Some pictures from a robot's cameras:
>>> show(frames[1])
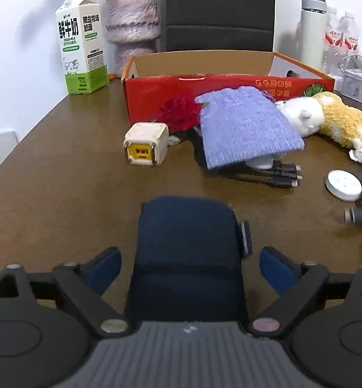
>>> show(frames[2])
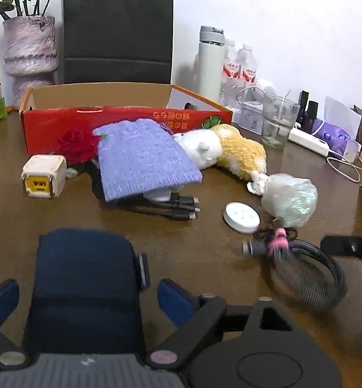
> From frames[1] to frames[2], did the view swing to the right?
yes
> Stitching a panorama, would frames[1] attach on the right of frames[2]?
no
